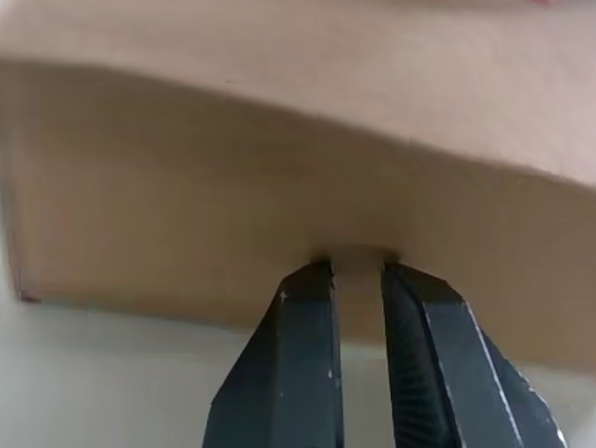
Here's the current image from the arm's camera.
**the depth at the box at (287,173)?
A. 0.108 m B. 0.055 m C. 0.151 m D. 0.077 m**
D

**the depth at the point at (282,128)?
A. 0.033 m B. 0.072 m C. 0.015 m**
B

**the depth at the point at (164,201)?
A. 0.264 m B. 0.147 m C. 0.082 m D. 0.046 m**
C

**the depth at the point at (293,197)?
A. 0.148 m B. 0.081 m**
B

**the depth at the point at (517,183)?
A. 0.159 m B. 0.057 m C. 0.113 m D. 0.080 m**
D

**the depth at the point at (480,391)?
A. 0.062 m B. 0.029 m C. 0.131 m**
A

